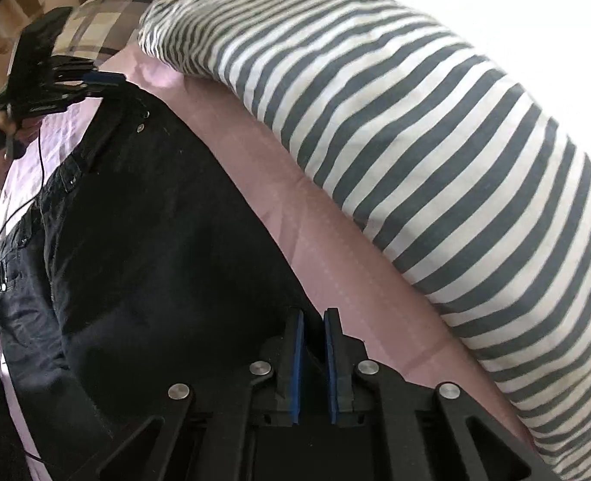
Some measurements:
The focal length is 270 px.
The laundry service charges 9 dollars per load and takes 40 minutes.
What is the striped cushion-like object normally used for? It is normally used for resting or supporting the head or body.
Is point (324, 242) at a shallower depth than point (138, 82)? Yep.
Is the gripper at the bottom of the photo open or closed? It is slightly open, with a small gap between its fingertips.
Taking depth into account, what's the distance between point (324, 242) and the black pants at (150, 232) in m? Round it. I get 0.12m.
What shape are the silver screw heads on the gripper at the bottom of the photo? Round
From where the camera is, is the black pants at (150, 232) the more distant one compared to point (448, 391)? Yep.
Find the distance between point (106, 311) and the camera. I need it in m. Round it. That's 0.14m.
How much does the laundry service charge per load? The laundry service charges 9 dollars per load.
